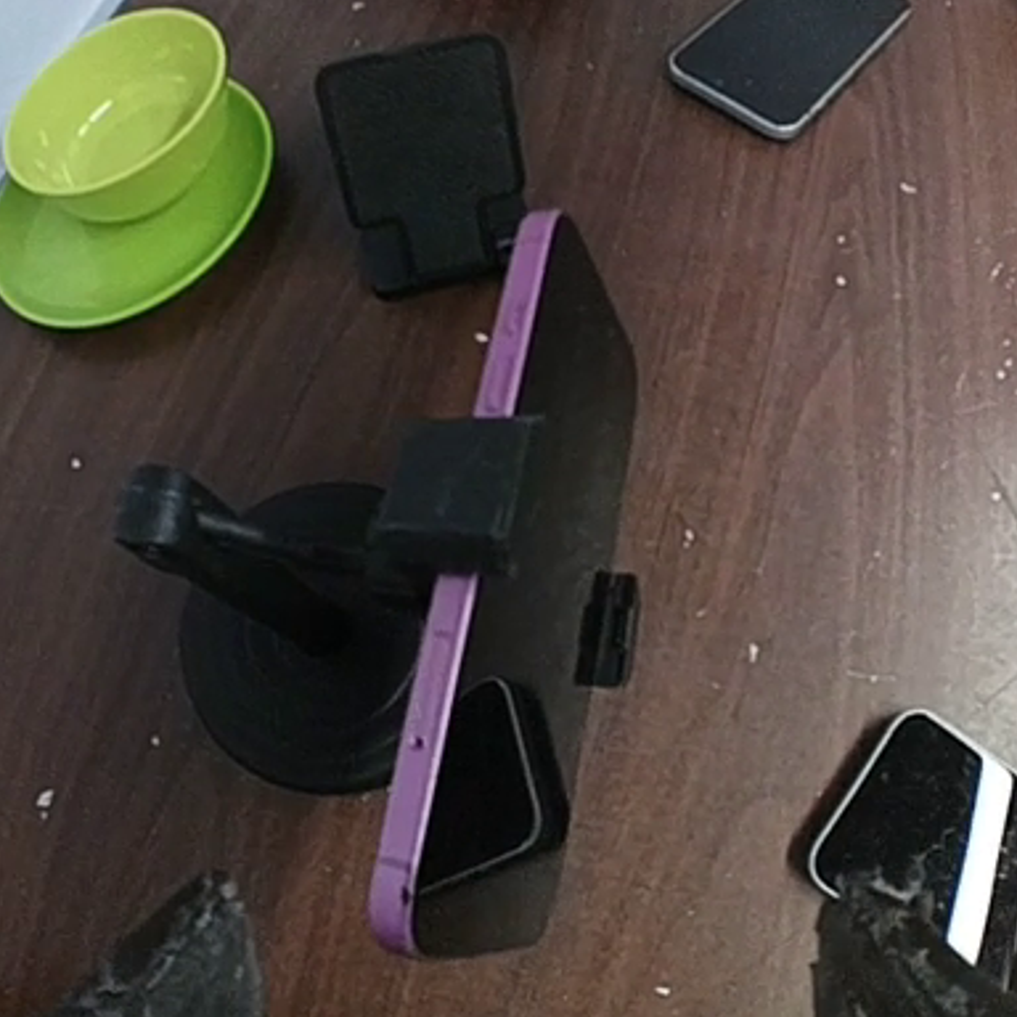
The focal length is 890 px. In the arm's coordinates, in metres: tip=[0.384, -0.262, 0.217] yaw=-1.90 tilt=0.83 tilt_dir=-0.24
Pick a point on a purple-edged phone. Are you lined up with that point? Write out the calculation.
Purple-edged phone: pixel (488, 756)
Going straight down, the gripper lands at: (594, 861)
Gap right in the picture ≈ -0.013 m
Gap up in the picture ≈ 0.024 m
Picture right, in the arm's axes = (cos(yaw), sin(yaw)) = (cos(-1.90), sin(-1.90)) = (-0.323, -0.946)
Picture up, in the arm's axes = (-sin(yaw), cos(yaw)) = (0.946, -0.323)
Move = gap right × picture right + gap up × picture up = -0.013 × (-0.323, -0.946) + 0.024 × (0.946, -0.323) = (0.027, 0.005) m
Goal = tip + move = (0.384, -0.262) + (0.027, 0.005) = (0.411, -0.257) m
Distance to move = √(0.027² + 0.005²) = 0.027 m
Lined up (within 0.02 m)? 0.027 ≥ 0.02, so no
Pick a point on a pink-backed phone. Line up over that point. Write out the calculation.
Pink-backed phone: pixel (517, 308)
Going straight down, the gripper lands at: (594, 861)
Gap right in the picture ≈ -0.007 m
Gap up in the picture ≈ 0.104 m
Picture right, in the arm's axes = (cos(yaw), sin(yaw)) = (cos(-1.90), sin(-1.90)) = (-0.323, -0.946)
Picture up, in the arm's axes = (-sin(yaw), cos(yaw)) = (0.946, -0.323)
Move = gap right × picture right + gap up × picture up = -0.007 × (-0.323, -0.946) + 0.104 × (0.946, -0.323) = (0.101, -0.027) m
Goal = tip + move = (0.384, -0.262) + (0.101, -0.027) = (0.485, -0.289) m
Distance to move = √(0.101² + (-0.027)²) = 0.105 m
Lined up before the move (within 0.02 m)? 0.105 ≥ 0.02, so no
